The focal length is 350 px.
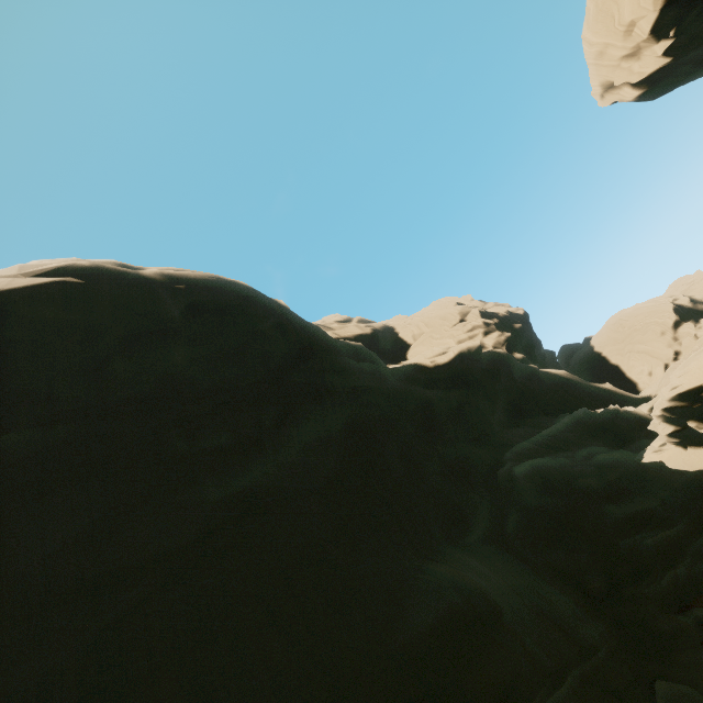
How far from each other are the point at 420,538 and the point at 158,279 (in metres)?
23.4

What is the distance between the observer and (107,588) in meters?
12.1

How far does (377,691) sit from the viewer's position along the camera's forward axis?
11.3 meters

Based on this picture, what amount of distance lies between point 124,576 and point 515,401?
35.5 m

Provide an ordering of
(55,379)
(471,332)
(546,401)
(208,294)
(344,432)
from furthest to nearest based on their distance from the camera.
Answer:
1. (471,332)
2. (546,401)
3. (208,294)
4. (344,432)
5. (55,379)

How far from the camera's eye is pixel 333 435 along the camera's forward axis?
23094mm

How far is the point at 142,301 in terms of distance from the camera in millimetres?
21844

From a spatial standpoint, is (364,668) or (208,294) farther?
(208,294)

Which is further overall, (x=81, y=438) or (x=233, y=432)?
(x=233, y=432)

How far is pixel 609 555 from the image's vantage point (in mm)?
17391

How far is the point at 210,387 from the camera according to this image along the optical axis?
21.9 metres

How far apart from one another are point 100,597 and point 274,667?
6.32m

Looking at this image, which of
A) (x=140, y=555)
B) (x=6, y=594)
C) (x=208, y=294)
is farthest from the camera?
(x=208, y=294)

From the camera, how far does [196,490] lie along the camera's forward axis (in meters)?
16.4

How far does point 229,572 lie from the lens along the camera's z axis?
13945mm

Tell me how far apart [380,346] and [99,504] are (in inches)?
2007

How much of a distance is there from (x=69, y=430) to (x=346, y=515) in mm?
13398

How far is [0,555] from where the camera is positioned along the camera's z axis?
1132 centimetres

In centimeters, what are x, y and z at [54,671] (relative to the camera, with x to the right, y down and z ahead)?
(-880, 948, 1041)

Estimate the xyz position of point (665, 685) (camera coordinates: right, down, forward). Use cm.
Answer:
(1268, 1352, 1421)

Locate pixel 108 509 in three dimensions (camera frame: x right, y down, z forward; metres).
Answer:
(-9.56, 6.19, 13.80)

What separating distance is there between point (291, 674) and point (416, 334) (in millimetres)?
51010

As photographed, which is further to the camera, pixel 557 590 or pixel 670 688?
pixel 557 590
